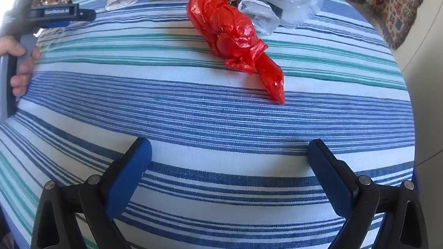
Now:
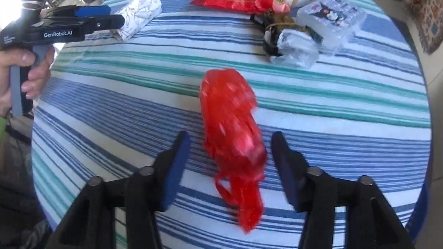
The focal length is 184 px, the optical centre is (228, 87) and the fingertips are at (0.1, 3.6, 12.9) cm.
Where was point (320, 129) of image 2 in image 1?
[290, 88]
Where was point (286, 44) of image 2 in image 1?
[246, 11]
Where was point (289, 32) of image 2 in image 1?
[248, 1]
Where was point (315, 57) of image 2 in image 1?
[276, 22]
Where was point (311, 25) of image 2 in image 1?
[270, 0]
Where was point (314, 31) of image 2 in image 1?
[273, 5]
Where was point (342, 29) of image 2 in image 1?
[300, 1]
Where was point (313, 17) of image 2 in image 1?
out of view
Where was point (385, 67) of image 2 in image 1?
[349, 38]
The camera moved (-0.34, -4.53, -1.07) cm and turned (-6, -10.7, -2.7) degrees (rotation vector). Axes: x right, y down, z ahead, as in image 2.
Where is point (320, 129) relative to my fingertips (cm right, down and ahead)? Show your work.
In image 1: (290, 88)
Lens distortion: too large to triangulate
Estimated depth ~ 13.4 cm
Right of the camera ~ 7.6 cm
Down from the camera ~ 3.4 cm
From the fingertips = (right, down, depth) - fingertips = (7.6, 3.4, 13.4) - (0.1, 3.6, 12.9) = (7.5, -0.2, 0.5) cm
Between the fingers? no
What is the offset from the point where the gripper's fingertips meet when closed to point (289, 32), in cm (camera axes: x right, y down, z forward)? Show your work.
In image 1: (248, 1)
Lens distortion: too large to triangulate
Estimated depth ~ 15.0 cm
Right of the camera ~ 5.3 cm
Down from the camera ~ -4.9 cm
From the fingertips = (right, down, depth) - fingertips = (5.3, -4.9, 15.0) - (0.1, 3.6, 12.9) = (5.2, -8.5, 2.1) cm
Between the fingers? no
